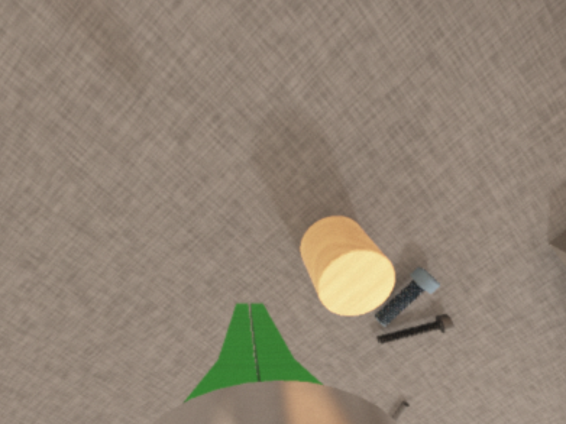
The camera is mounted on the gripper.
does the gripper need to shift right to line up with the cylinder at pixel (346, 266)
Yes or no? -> Yes
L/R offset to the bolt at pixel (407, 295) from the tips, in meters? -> 0.096 meters to the right
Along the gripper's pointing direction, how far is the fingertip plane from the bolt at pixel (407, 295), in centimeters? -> 5.5 centimeters
